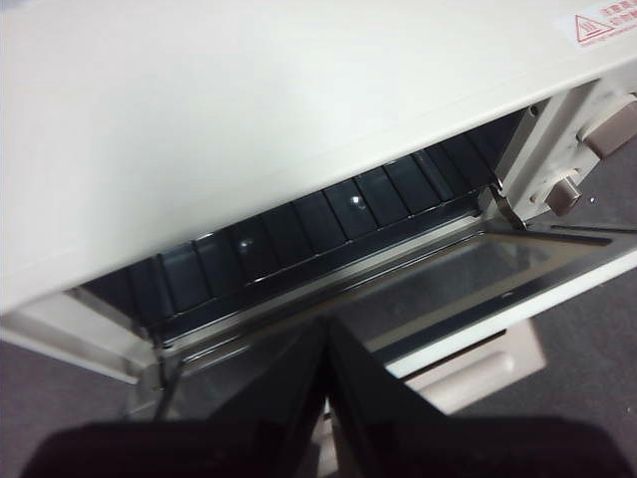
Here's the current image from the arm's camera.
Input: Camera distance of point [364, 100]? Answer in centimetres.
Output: Approximately 20.9 centimetres
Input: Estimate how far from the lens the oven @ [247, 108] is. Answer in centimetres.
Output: Approximately 21.1 centimetres
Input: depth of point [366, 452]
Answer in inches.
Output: Approximately 2.8 inches
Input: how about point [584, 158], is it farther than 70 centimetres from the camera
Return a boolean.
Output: False
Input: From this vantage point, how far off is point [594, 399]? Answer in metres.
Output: Approximately 0.336 metres
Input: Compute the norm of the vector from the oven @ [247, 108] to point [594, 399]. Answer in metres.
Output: Approximately 0.323 metres
